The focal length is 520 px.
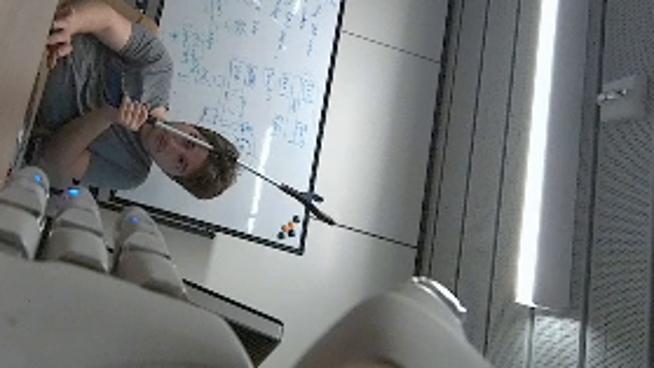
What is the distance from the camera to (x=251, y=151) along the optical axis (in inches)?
83.97

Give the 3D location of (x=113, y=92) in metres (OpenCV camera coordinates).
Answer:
(-0.632, -0.251, 1.433)

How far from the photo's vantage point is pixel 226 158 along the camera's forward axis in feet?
4.969

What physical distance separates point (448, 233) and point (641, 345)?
0.865 m

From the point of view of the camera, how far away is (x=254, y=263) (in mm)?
2302

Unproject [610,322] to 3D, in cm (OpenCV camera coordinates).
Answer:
(75.6, 35.0, 178.1)

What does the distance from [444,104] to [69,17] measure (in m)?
1.957

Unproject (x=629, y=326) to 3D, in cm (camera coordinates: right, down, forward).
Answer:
(77.7, 34.8, 172.9)

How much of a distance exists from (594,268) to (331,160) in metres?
1.052

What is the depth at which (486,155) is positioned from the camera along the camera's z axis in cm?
239.1

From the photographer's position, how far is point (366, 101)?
2621 millimetres

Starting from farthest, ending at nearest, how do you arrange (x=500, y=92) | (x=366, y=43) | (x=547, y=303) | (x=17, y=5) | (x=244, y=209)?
(x=366, y=43) > (x=500, y=92) > (x=244, y=209) > (x=547, y=303) > (x=17, y=5)

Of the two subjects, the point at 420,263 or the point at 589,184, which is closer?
the point at 589,184

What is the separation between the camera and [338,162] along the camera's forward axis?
8.290 ft

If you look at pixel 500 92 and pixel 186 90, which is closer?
pixel 186 90

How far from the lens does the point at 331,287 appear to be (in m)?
2.436

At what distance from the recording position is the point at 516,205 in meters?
2.183

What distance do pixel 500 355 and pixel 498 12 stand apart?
134.1cm

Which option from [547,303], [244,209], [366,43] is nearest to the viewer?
[547,303]

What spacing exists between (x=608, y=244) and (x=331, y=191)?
3.387 ft

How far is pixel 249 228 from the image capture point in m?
2.128

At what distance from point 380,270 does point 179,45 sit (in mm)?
1300
